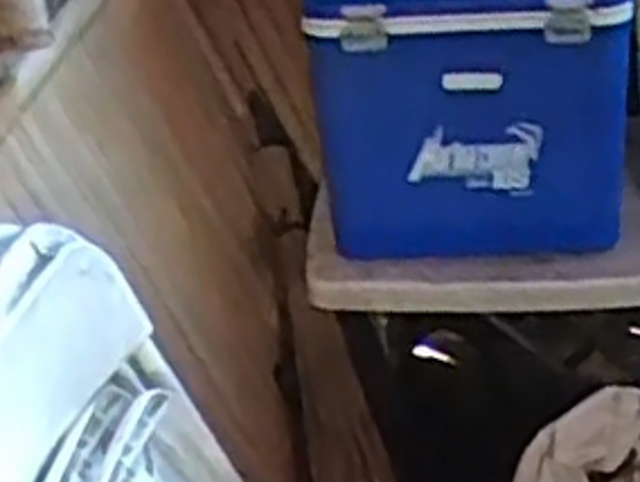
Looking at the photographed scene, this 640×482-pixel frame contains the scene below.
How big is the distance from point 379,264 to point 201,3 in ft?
1.743

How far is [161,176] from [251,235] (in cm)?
19.1

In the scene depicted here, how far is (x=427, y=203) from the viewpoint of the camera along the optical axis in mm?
1531

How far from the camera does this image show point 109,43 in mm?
1591

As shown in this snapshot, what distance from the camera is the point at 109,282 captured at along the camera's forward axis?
1153 millimetres

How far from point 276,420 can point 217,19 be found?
61.2 cm

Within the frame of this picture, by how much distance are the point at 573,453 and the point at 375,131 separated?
0.464 m

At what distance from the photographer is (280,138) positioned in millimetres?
1928

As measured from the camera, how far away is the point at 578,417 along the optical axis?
1.570m

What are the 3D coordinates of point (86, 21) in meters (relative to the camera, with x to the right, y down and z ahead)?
(-0.271, -0.257, 1.550)

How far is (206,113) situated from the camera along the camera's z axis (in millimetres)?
1798

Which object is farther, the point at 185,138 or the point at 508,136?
the point at 185,138

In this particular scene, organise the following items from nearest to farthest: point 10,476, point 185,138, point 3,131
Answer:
1. point 10,476
2. point 3,131
3. point 185,138

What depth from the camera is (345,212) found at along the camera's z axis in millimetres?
1572

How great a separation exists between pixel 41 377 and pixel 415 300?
0.602 m

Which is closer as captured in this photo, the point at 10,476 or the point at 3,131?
the point at 10,476

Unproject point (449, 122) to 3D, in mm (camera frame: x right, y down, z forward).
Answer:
(150, -137, 1492)

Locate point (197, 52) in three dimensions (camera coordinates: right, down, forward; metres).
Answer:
(-0.171, -0.265, 1.849)

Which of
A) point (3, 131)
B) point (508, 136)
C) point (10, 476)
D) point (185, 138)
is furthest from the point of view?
point (185, 138)

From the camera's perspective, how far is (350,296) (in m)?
1.599

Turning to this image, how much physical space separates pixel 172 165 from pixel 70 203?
27.6 centimetres

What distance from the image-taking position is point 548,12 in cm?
141.1
